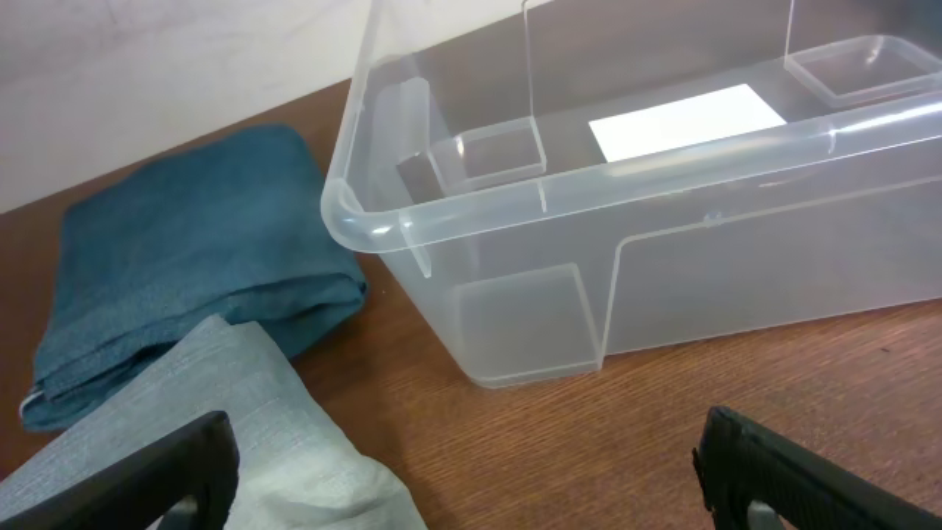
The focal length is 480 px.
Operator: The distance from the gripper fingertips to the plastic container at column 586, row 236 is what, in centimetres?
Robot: 9.5
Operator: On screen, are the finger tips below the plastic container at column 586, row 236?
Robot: yes
